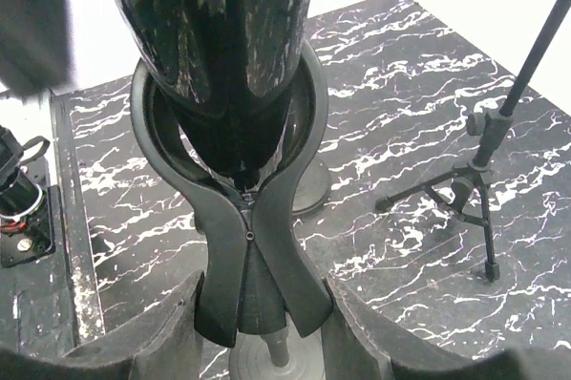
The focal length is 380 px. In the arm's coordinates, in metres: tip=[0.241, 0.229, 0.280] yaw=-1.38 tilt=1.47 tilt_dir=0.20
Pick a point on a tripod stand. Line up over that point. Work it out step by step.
Tripod stand: pixel (471, 176)
Going straight down, the gripper lands at: (265, 282)
Gap right in the image ≈ 0.198 m
Gap up in the image ≈ 0.200 m
Image right, in the arm's axes = (cos(yaw), sin(yaw)) = (cos(-1.38), sin(-1.38)) = (0.190, -0.982)
Image up, in the arm's axes = (-sin(yaw), cos(yaw)) = (0.982, 0.190)
Move = gap right * image right + gap up * image up = 0.198 * (0.190, -0.982) + 0.200 * (0.982, 0.190) = (0.234, -0.156) m
Target = tip + move = (0.241, 0.229) + (0.234, -0.156) = (0.475, 0.073) m
Distance to move = sqrt(0.234^2 + (-0.156)^2) = 0.281 m
Lined up before moving (within 0.02 m)? 0.281 >= 0.02, so no
